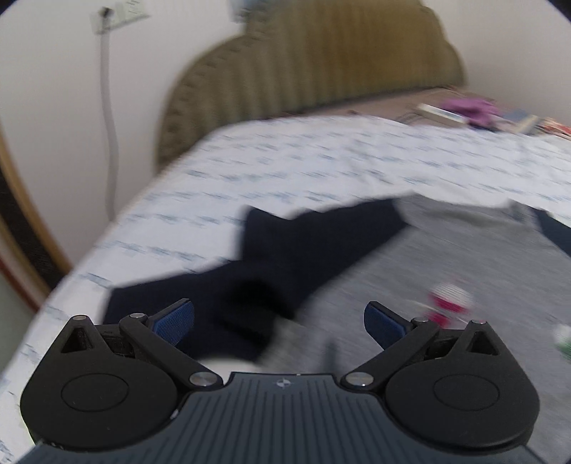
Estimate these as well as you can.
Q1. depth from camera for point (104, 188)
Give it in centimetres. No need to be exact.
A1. 69 cm

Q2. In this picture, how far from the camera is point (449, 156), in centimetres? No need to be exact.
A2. 40 cm

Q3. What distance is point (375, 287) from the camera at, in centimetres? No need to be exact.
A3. 22 cm

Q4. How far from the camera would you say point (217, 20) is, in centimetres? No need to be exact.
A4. 62 cm

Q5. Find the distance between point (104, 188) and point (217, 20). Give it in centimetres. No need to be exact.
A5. 65 cm

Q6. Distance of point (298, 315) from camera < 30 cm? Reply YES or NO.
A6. YES

